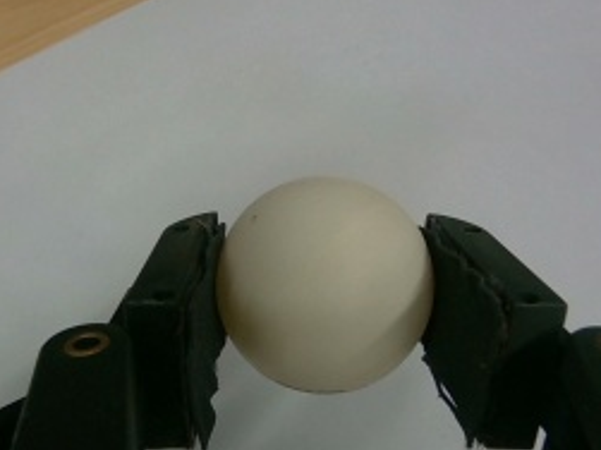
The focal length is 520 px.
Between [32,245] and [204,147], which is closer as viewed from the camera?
[32,245]

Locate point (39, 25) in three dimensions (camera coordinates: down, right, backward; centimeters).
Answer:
(-10.4, -13.5, -26.4)

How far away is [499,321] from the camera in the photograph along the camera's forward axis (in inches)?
2.59

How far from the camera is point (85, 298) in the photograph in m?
0.167

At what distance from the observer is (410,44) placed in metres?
0.249

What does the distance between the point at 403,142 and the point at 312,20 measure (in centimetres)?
8.2

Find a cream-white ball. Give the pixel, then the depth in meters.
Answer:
(326,286), 0.072 meters

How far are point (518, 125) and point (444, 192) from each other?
0.173ft

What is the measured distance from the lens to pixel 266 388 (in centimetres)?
15.7

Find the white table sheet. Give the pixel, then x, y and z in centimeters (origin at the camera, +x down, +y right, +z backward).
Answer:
(544, 96), at (-5.7, 10.8, -23.8)

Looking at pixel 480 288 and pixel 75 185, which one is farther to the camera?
pixel 75 185

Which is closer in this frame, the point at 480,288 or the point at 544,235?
the point at 480,288

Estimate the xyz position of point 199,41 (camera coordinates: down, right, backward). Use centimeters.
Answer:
(-8.3, -4.6, -23.7)

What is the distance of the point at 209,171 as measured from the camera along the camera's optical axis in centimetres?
19.9

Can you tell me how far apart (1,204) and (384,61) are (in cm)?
17.1

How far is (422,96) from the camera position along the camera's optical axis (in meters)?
0.231

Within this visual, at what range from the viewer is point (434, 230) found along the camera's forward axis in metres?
0.088

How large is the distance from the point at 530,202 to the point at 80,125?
0.180 m

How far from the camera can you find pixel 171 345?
0.074m
